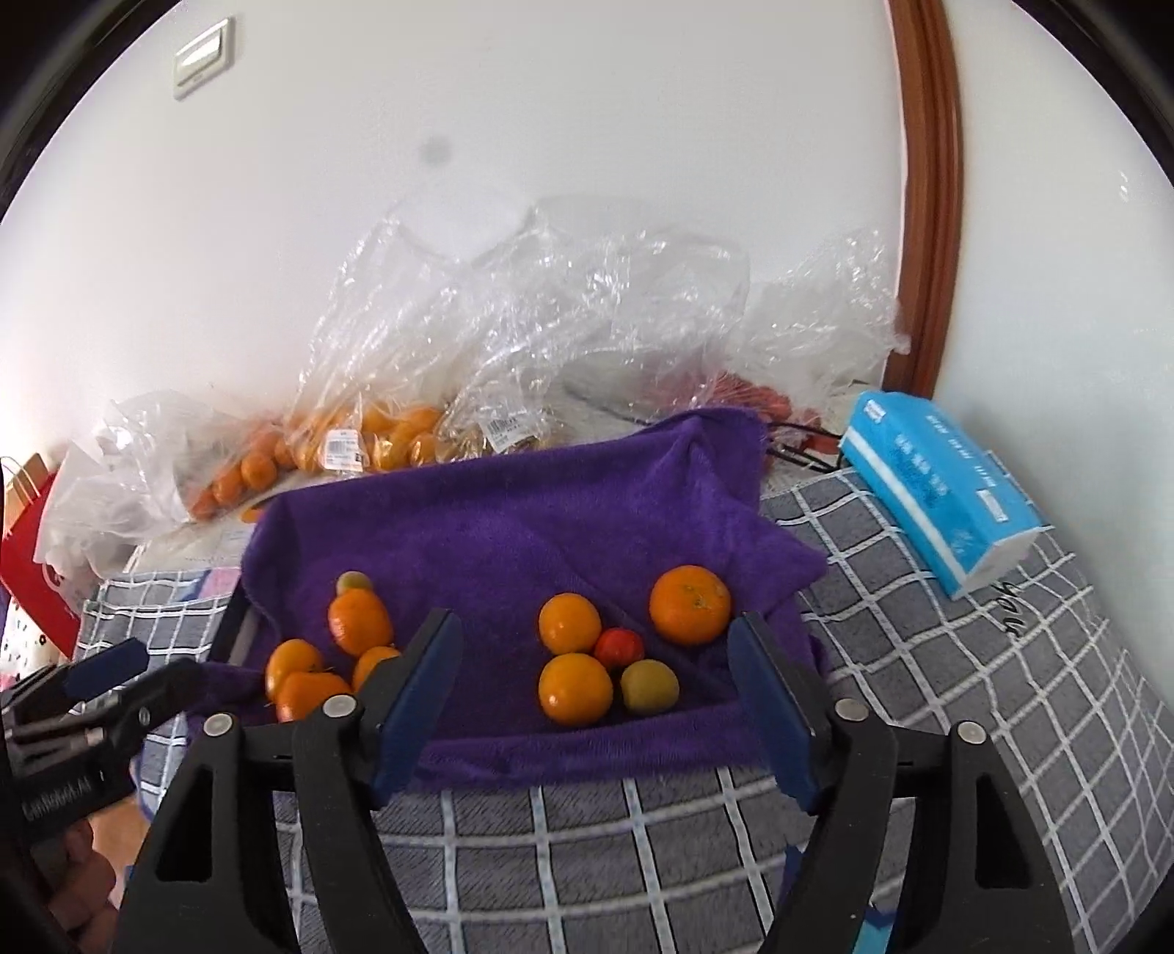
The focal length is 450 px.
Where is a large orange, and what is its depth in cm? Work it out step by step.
Position in the image: (690, 607)
Edges: (649, 605), (731, 605)
Size in the image = 731 - 649 = 82 px
Real size ≈ 4.1 cm
Depth = focal length · real size / size in the image = 450 · 4.1 / 82 = 22.5 cm
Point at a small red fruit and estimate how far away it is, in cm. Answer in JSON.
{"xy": [617, 647], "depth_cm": 20.5}
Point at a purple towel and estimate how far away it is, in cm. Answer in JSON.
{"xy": [499, 534], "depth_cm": 29.7}
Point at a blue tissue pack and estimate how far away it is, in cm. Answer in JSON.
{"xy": [972, 525], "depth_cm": 19.6}
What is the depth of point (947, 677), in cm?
17.4
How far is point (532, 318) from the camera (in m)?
0.311
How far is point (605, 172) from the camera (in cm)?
33.9
